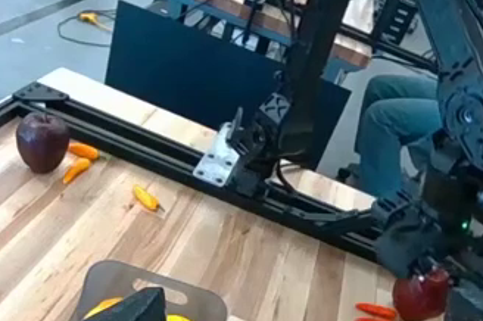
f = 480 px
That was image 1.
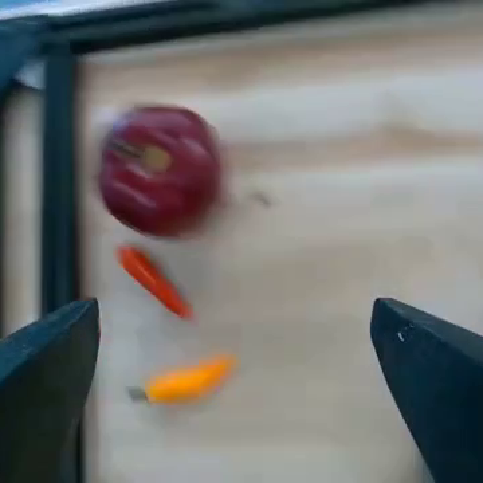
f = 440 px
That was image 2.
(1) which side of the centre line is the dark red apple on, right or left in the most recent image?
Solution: left
